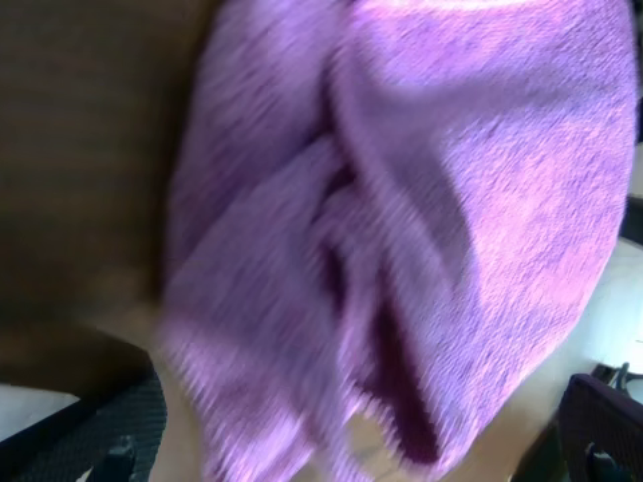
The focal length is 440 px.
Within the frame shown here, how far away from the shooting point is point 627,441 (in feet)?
0.22

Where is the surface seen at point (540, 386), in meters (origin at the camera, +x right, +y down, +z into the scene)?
(0.181, 0.120, 0.344)

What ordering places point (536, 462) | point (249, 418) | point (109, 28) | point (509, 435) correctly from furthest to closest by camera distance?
point (536, 462) → point (509, 435) → point (249, 418) → point (109, 28)

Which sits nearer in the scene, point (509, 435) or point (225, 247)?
point (225, 247)

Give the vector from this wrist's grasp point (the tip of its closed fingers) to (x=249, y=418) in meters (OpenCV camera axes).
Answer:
(-0.023, 0.007, 0.008)

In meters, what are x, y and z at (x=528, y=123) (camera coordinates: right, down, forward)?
(0.050, -0.028, 0.101)

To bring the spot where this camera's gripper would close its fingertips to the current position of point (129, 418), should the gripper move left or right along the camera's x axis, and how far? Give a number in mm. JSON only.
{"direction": "left", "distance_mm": 44}

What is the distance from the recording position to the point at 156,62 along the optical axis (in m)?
0.09

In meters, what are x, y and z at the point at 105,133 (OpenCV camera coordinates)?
(-0.040, -0.020, 0.084)

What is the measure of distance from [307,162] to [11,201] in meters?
0.05

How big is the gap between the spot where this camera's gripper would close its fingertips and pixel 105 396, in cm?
4.8

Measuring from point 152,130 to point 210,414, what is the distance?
64mm

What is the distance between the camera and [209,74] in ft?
0.30

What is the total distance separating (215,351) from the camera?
9.8 centimetres

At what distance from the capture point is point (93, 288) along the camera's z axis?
0.09 metres

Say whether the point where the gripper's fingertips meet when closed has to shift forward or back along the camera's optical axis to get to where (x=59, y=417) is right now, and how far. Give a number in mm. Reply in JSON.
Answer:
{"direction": "back", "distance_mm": 22}

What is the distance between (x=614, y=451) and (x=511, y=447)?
28.9 centimetres

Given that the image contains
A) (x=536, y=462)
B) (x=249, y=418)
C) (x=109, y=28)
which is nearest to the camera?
(x=109, y=28)

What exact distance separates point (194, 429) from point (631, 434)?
9.5cm

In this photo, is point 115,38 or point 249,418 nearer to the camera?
point 115,38

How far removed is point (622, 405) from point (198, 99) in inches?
3.91

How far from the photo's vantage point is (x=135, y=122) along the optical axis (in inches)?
3.42

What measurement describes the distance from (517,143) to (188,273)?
0.08 metres

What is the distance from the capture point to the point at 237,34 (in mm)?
90

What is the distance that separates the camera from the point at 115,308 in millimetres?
92

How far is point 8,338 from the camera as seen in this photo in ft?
0.26

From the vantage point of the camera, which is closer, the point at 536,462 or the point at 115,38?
the point at 115,38
